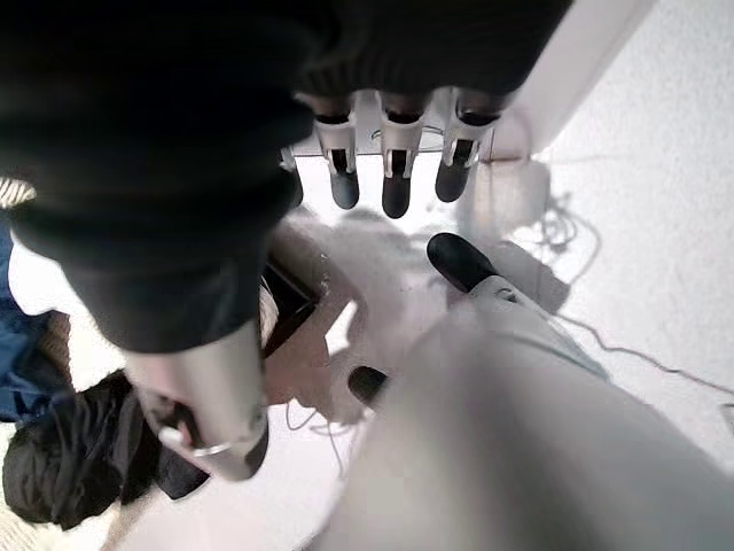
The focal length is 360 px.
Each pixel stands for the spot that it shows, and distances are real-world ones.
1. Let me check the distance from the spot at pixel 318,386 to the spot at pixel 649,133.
71.8 centimetres or so.
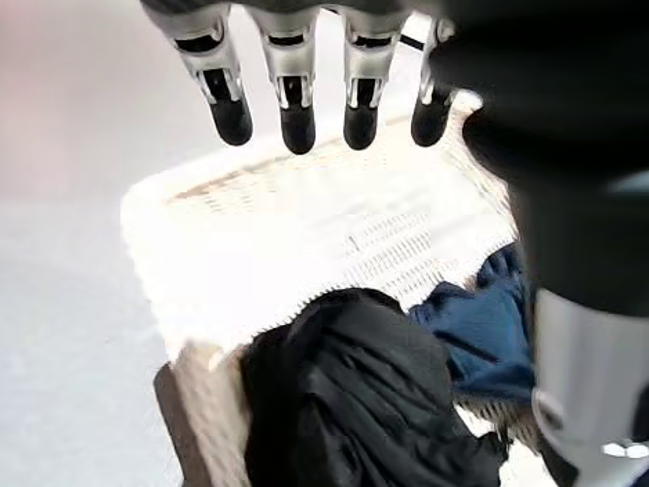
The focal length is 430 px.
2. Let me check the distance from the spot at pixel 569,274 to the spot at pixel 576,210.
1.5 centimetres or so.
